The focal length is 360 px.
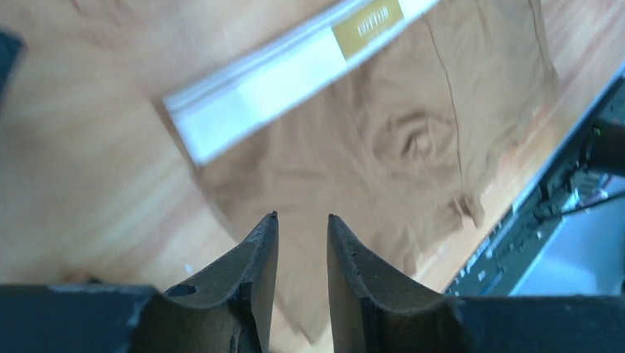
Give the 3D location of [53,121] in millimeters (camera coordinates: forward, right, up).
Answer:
(153, -114, 25)

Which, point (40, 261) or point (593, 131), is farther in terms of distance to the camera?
point (593, 131)

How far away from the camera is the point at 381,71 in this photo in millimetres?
246

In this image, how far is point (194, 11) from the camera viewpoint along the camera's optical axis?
0.17m

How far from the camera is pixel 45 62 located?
0.15 metres

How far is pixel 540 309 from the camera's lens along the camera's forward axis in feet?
0.11

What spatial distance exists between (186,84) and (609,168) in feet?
1.60

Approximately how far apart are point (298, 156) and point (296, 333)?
0.14 metres

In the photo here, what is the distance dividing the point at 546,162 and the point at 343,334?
0.43m

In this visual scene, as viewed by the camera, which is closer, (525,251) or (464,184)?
(464,184)

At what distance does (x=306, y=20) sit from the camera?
0.21 meters

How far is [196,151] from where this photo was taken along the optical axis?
19.1 centimetres

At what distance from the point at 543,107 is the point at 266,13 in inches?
12.93

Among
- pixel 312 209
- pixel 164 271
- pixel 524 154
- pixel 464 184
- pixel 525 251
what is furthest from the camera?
pixel 525 251

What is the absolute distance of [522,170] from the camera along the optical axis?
391 mm

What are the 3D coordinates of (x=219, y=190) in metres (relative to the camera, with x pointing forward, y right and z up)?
(0.205, -0.054, -0.008)

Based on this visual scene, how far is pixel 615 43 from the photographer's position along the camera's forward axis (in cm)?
43.2

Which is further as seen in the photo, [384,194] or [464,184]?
[464,184]

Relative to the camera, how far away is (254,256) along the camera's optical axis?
0.10m

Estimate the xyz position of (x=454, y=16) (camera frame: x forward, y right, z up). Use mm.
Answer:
(270, 107, 121)

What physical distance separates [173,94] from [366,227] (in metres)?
0.17

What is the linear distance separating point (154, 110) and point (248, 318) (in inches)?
5.48

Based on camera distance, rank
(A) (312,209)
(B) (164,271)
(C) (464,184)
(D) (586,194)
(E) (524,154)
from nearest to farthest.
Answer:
1. (B) (164,271)
2. (A) (312,209)
3. (C) (464,184)
4. (E) (524,154)
5. (D) (586,194)
